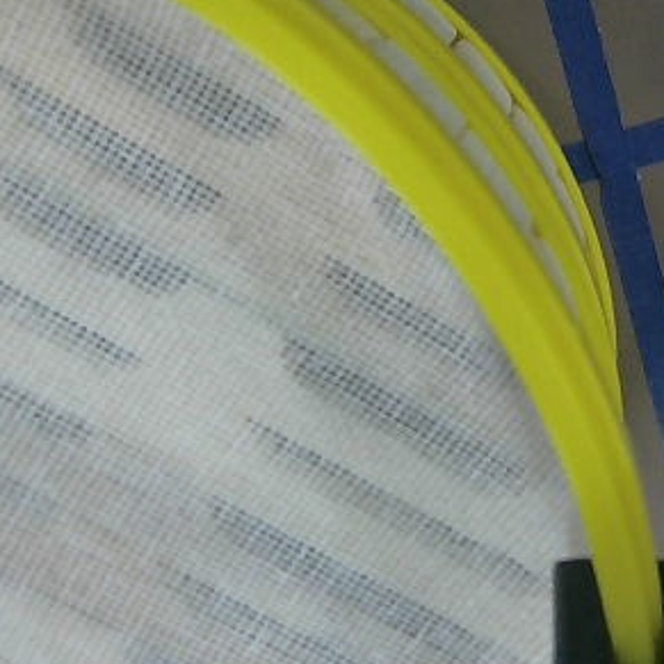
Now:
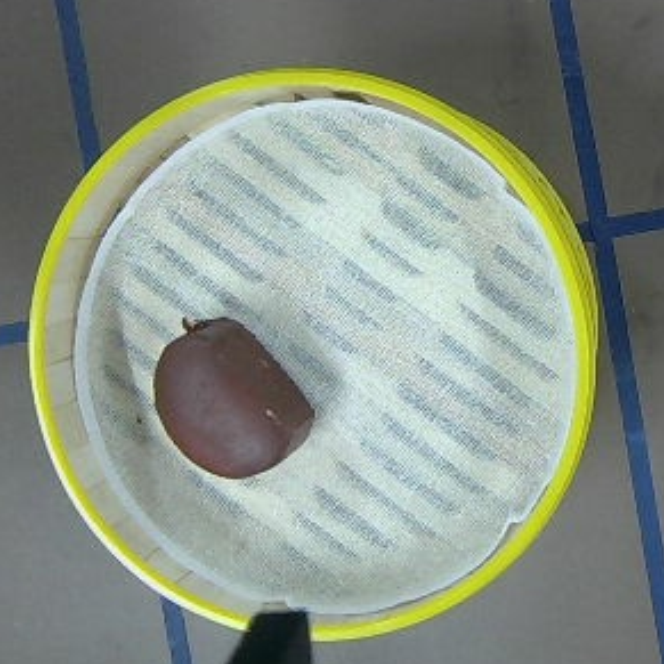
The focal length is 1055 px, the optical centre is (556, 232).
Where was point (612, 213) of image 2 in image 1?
[630, 119]
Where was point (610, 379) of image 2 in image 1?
[656, 442]
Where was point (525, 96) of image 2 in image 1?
out of view
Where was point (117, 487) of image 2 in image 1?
out of view
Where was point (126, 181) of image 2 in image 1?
out of view
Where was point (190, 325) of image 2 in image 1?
out of view
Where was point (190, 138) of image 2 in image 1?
out of view
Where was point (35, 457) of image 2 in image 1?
out of view
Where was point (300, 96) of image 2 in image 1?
out of view
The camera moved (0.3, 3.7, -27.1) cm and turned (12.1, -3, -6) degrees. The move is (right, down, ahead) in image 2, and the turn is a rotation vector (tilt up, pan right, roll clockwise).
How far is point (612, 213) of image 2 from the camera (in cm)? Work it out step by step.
In image 1: (630, 119)
Lens distortion: small
Corrected for the turn = (630, 119) rotated by (-12.1, 3, 6) degrees = (686, 354)
Disparity in y = 354 - 213 = 141 px
Pixels from centre = 354 - 232 = 122 px
Depth = (focal length · move down - pixels from centre · move ahead) / disparity = (1055 · 3.7 - 122 · (-27.1)) / 141 = (3903.5 - (-3306.2)) / 141 = 7209.7 / 141 = 51.1 cm
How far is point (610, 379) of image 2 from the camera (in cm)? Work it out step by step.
In image 1: (656, 442)
Lens distortion: small
Corrected for the turn = (656, 442) rotated by (-12.1, 3, 6) degrees = (685, 703)
Disparity in y = 703 - 379 = 324 px
Pixels from centre = 703 - 232 = 471 px
Depth = (focal length · move down - pixels from centre · move ahead) / disparity = (1055 · 3.7 - 471 · (-27.1)) / 324 = (3903.5 - (-12764.1)) / 324 = 16667.6 / 324 = 51.4 cm
